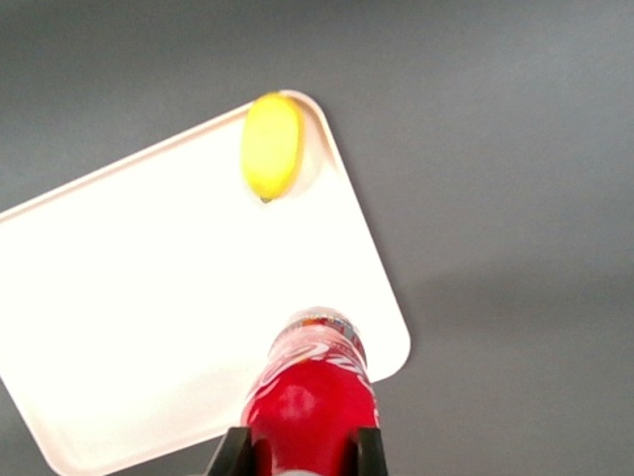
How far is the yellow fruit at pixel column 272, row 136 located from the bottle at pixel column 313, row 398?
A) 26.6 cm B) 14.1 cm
A
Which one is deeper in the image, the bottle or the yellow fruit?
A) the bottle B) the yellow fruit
B
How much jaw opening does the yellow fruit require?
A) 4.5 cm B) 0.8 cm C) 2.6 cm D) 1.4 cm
A
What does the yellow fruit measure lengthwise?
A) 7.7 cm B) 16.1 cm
A
